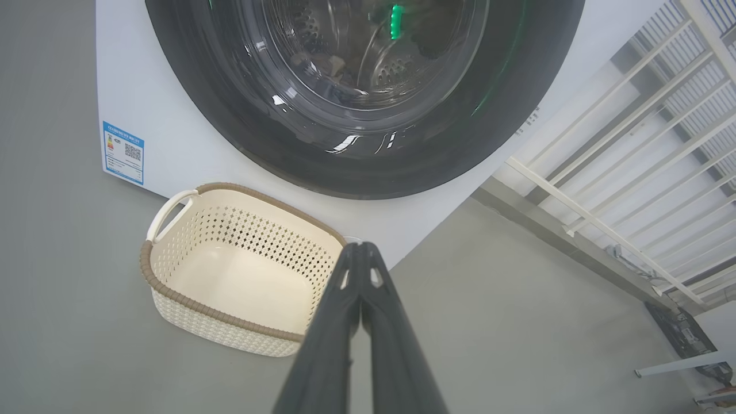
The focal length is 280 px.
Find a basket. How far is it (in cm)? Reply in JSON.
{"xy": [238, 259], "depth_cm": 54.3}
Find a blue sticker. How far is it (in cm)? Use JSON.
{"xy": [121, 142], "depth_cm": 45.1}
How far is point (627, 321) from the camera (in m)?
1.283
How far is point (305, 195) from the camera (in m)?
0.496
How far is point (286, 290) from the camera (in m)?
0.550
